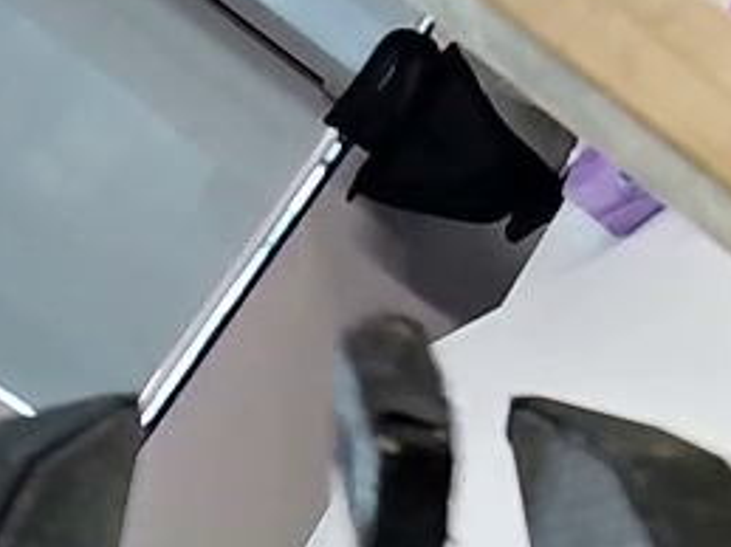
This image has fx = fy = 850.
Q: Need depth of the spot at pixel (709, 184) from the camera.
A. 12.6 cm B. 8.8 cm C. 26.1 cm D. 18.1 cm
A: D
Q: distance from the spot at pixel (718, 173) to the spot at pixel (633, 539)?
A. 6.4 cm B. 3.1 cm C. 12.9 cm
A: C
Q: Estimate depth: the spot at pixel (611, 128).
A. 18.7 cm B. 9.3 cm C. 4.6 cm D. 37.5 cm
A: A
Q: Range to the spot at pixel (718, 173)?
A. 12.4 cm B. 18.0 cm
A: B
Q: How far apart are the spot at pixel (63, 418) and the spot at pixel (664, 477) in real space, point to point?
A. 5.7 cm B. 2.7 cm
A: A
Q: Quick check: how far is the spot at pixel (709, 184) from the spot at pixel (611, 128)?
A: 2.3 cm
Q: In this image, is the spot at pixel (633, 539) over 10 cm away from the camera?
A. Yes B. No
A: B
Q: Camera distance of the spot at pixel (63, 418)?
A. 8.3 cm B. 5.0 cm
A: A
